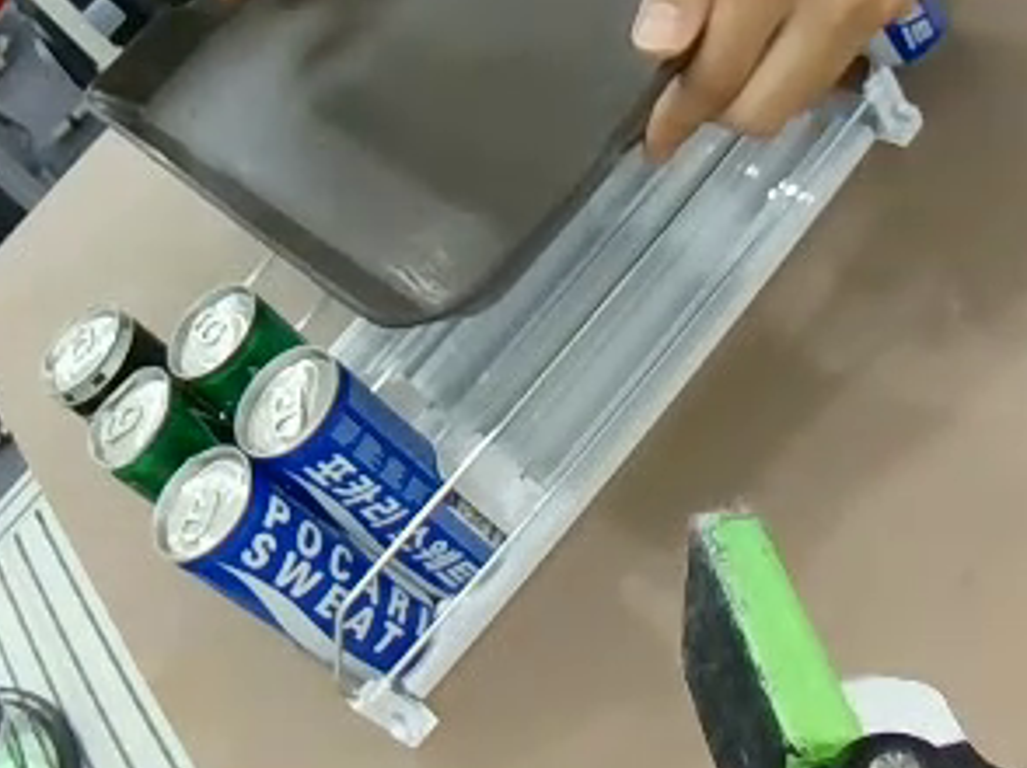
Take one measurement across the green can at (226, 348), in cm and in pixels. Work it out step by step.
Real size ~ 5.3 cm
Edges: (186, 393), (266, 305)
Apparent size = sqrt((266 - 186)**2 + (393 - 305)**2) = 119 px
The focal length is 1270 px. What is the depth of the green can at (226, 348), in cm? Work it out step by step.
Distance = focal length * real size / apparent size = 1270 * 5.3 / 119 = 56.6 cm
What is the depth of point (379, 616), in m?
0.532
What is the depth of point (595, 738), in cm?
48.8
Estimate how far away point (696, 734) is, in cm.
46.4
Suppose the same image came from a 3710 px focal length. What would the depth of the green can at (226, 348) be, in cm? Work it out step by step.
Distance = focal length * real size / apparent size = 3710 * 5.3 / 119 = 165.2 cm
